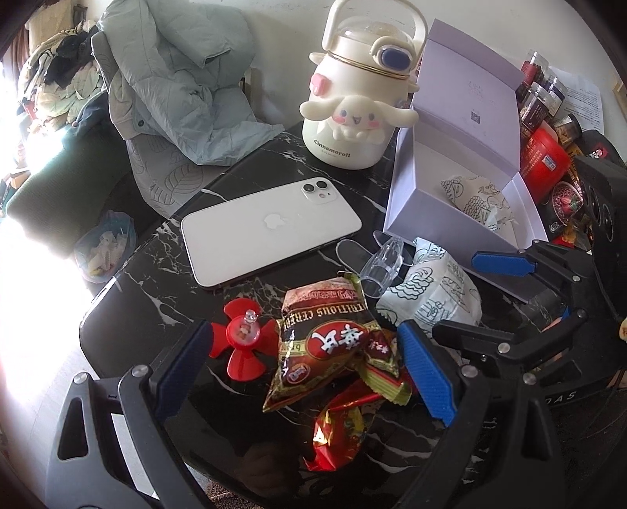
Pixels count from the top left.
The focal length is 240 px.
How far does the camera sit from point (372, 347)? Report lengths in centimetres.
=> 10
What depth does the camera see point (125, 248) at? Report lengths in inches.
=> 26
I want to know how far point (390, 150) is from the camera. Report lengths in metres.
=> 0.30
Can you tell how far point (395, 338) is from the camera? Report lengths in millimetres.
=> 108
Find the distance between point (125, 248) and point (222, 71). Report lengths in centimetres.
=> 67
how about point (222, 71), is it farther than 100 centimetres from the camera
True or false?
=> False
